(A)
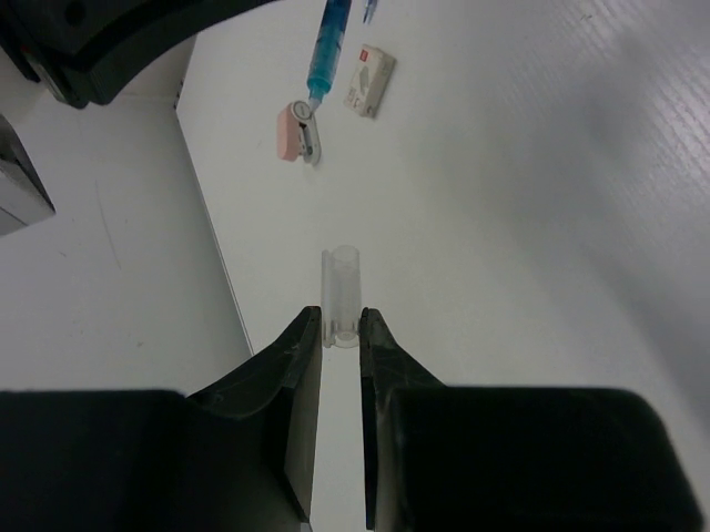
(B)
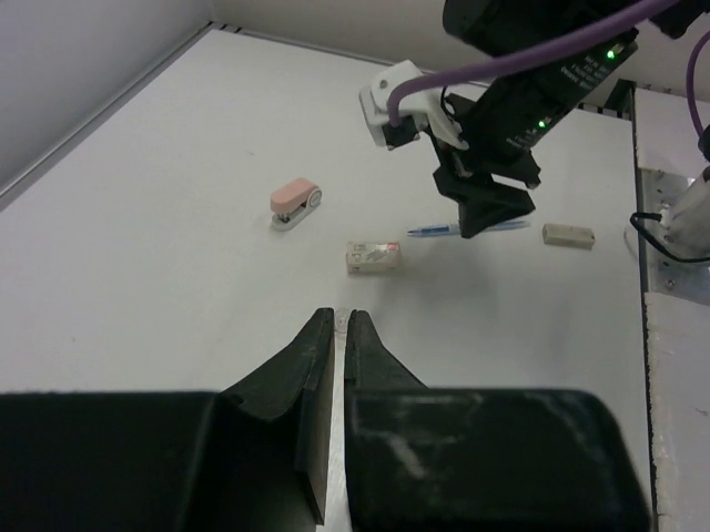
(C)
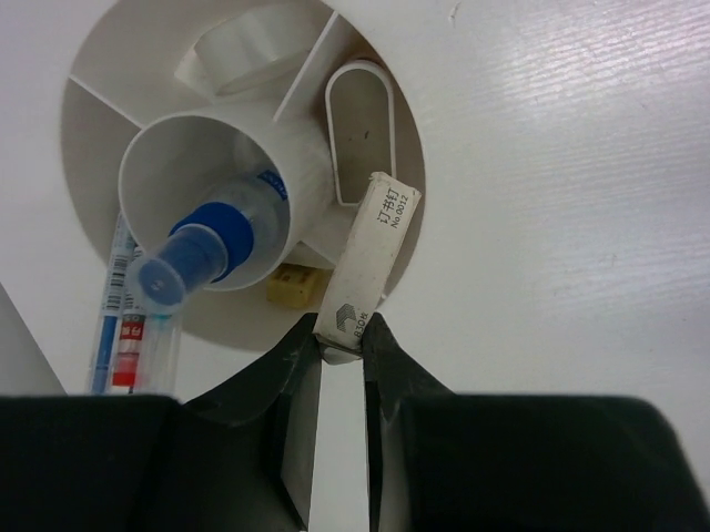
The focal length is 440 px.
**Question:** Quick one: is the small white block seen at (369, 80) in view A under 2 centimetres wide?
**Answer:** No.

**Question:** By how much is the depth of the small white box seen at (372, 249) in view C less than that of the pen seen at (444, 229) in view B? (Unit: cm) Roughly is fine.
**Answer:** 36 centimetres.

